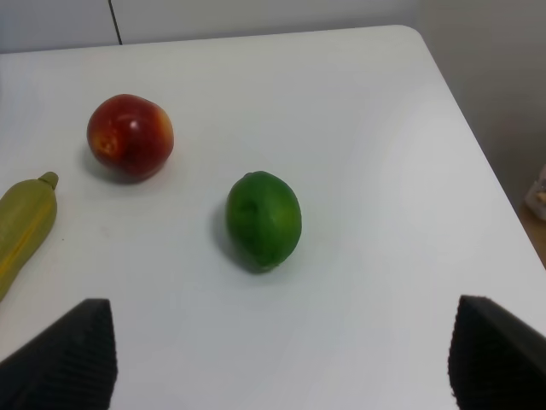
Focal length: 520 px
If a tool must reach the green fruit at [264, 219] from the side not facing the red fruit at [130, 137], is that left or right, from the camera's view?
Right
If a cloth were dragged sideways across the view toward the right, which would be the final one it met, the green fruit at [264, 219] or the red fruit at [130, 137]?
The green fruit
